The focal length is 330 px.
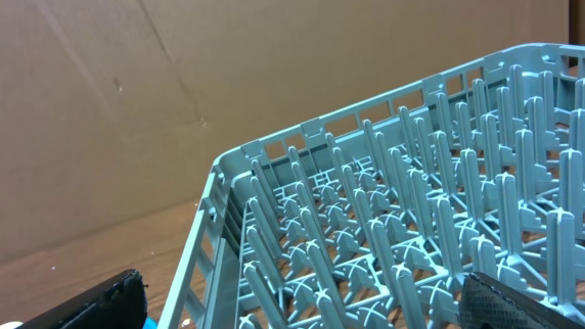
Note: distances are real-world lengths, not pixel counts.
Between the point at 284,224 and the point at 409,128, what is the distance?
0.214 meters

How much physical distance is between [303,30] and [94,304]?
0.538 meters

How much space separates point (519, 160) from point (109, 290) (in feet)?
1.124

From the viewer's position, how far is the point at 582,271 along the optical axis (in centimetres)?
24.5

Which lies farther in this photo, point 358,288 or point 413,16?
point 413,16

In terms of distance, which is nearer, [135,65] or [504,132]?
[504,132]

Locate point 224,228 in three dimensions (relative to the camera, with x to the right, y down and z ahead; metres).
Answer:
(-0.081, 0.077, 0.401)

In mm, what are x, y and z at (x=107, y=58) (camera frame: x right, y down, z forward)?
(-303, -174, 552)

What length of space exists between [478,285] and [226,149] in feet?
1.872

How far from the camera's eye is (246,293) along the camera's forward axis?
35.7 centimetres

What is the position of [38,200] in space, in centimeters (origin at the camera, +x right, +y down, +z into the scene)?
(-49.7, 7.1, 65.6)

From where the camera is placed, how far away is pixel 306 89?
23.01 inches

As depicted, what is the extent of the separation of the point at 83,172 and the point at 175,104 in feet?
0.753

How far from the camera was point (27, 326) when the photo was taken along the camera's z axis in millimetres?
64

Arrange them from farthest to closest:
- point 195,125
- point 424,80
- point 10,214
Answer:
point 10,214, point 195,125, point 424,80

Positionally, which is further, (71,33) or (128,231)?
(128,231)

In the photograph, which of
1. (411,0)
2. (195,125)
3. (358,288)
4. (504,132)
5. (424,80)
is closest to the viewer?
(358,288)

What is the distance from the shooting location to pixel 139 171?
2.092 feet

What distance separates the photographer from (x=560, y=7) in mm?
544

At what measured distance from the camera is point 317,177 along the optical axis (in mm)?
512

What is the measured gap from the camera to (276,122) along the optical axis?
0.607 m

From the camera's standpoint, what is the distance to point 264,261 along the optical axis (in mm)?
323

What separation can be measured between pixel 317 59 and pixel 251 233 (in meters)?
0.358
